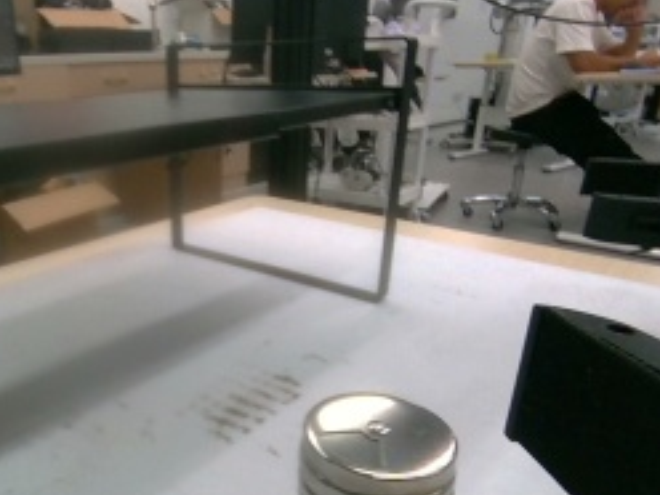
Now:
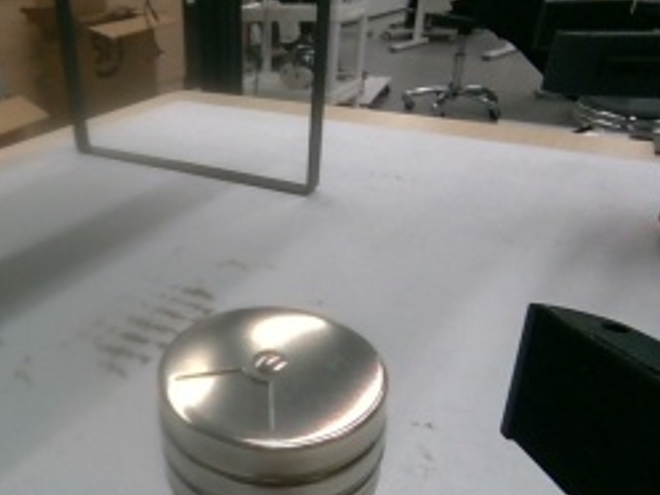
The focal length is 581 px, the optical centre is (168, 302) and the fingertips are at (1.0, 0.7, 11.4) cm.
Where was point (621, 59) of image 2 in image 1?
[647, 220]
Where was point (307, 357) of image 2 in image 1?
[403, 427]
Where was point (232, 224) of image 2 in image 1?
[312, 323]
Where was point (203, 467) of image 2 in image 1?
[333, 487]
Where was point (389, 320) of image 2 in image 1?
[452, 415]
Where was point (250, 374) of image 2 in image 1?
[366, 434]
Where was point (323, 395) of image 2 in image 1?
[415, 450]
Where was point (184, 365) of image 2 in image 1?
[320, 426]
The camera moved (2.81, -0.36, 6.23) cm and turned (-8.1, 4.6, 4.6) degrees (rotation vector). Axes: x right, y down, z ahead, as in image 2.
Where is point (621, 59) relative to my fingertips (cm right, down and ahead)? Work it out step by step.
In image 1: (647, 220)
Lens distortion: small
With the camera's turn undone = (647, 220) rotated by (8.1, -4.6, -4.6) degrees = (577, 106)
Shift in y = 106 - 59 = 47 px
Pixels from centre = 106 - 302 = -196 px
Depth = (focal length · move down - pixels from centre · move ahead) / shift = (581 · (-0.36) - (-196) · 6.23) / 47 = (-209.16 - (-1221.08)) / 47 = 1011.92 / 47 = 21.5 cm
Right of the camera ≈ 17.0 cm
Down from the camera ≈ -9.1 cm
From the fingertips = (right, down, depth) - fingertips = (17.0, -9.1, 21.5) - (1.0, 0.7, 11.4) = (16.0, -9.8, 10.1) cm
Would closing now pinch that exact spot? no
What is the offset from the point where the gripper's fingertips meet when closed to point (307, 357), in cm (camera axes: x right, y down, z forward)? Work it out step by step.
In image 1: (403, 427)
Lens distortion: small
With the camera's turn undone = (403, 427) rotated by (8.1, -4.6, -4.6) degrees = (352, 324)
Shift in x = 352 - 307 = 45 px
Pixels from centre = 352 - 168 = 184 px
Depth = (focal length · move right - pixels from centre · move ahead) / shift = (581 · 2.81 - 184 · 6.23) / 45 = (1632.61 - 1146.32) / 45 = 486.29 / 45 = 10.8 cm
Right of the camera = (x - centre x) · depth / focal length = (307 - 168) · 10.8 / 581 = 2.6 cm
Down from the camera = (y - centre y) · depth / focal length = (357 - 302) · 10.8 / 581 = 1.0 cm
From the fingertips = (right, down, depth) - fingertips = (2.6, 1.0, 10.8) - (1.0, 0.7, 11.4) = (1.6, 0.3, -0.6) cm
Would closing now pinch that exact spot? yes
